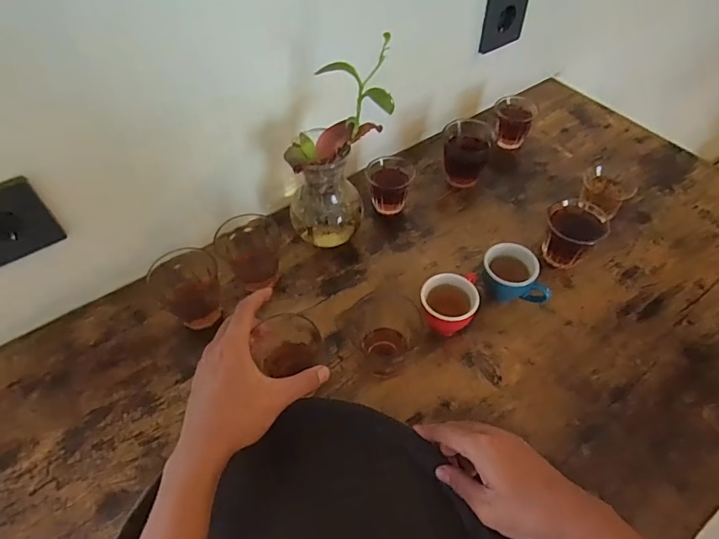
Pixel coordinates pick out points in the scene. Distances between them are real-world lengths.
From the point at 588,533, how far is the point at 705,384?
0.271 meters

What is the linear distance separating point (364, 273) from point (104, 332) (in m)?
0.332

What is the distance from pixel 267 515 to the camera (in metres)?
0.424

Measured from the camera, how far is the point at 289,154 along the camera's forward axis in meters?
0.555

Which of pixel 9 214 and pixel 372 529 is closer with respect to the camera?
pixel 372 529

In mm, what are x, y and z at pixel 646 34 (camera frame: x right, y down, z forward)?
(1013, -832, 1658)

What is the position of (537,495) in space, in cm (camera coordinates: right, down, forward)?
(14.5, 18.5, 38.4)

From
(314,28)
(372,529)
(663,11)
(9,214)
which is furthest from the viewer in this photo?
(663,11)

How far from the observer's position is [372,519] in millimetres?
435

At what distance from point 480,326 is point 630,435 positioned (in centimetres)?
19.0

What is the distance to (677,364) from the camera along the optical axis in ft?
1.752

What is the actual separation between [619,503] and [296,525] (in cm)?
30.6

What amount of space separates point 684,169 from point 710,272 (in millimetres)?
203

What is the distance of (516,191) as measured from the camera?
0.709 metres

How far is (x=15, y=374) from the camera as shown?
1.781 feet

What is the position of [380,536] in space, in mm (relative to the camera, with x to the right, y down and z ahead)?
(19, 243, 428)

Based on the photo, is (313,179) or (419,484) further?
(313,179)

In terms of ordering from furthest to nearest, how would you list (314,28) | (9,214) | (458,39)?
(458,39) > (314,28) > (9,214)

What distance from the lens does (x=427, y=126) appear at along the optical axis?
2.509 feet

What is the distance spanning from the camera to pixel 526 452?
15.86 inches

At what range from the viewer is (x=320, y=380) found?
1.463 feet

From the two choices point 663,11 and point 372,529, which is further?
point 663,11

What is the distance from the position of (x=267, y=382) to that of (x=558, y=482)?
262 millimetres
